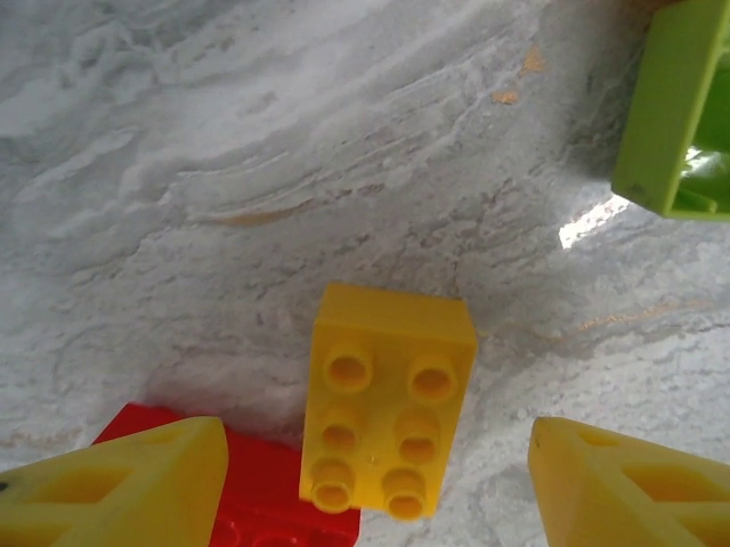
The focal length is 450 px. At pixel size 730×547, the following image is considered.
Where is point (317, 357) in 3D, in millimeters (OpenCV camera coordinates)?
(-10, 16, 88)

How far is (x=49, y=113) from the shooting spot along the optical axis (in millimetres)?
91

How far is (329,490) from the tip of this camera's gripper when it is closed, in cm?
1.9

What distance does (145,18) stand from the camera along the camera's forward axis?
84mm

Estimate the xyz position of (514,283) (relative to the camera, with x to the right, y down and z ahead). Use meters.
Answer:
(0.032, 0.002, 0.100)

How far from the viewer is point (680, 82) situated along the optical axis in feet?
0.222

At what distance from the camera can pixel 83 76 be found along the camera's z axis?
8.8cm

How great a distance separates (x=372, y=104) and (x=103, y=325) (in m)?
0.084

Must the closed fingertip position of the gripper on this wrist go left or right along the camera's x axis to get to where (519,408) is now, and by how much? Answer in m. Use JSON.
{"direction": "right", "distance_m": 0.036}

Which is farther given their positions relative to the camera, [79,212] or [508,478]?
[508,478]

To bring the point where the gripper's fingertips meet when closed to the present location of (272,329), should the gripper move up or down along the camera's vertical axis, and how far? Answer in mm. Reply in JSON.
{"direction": "up", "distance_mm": 22}

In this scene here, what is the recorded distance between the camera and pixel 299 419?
0.387ft

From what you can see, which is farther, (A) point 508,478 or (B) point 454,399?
(A) point 508,478

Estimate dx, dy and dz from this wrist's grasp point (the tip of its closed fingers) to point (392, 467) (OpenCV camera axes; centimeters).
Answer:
(0.4, 0.7, 0.4)

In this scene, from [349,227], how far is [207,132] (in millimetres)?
35

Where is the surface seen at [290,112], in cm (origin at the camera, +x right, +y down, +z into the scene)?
(-1.6, -3.2, 8.9)

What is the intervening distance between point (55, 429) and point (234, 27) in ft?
0.383

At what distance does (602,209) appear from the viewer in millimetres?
93

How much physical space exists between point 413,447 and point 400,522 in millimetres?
51

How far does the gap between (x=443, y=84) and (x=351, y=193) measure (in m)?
0.028

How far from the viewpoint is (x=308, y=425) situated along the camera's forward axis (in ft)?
0.309

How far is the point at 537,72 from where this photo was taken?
84mm

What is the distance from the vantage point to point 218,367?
0.371 ft
